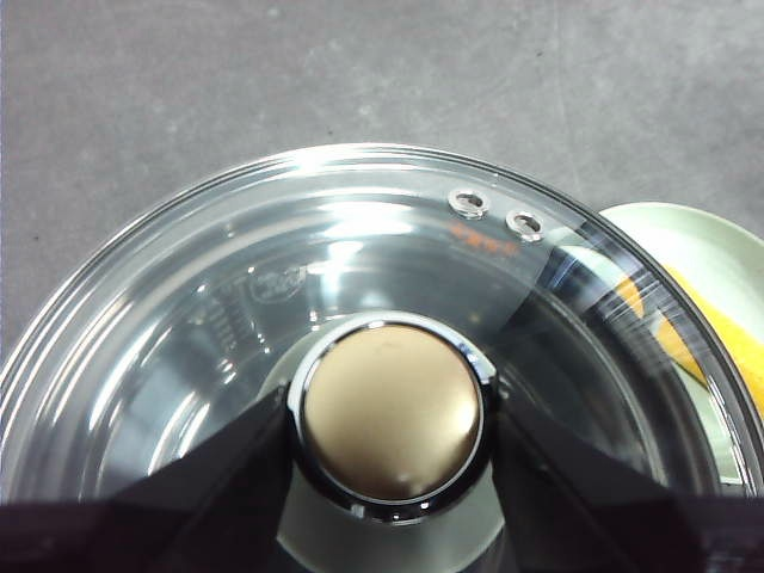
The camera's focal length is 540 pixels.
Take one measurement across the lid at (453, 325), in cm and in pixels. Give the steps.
True size ≈ 20.4 cm
Edge pixels: (31, 325), (706, 325)
Size in pixels = 706 − 31 = 675 px
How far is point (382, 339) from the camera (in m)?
0.12
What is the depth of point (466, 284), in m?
0.20
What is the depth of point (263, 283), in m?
0.20
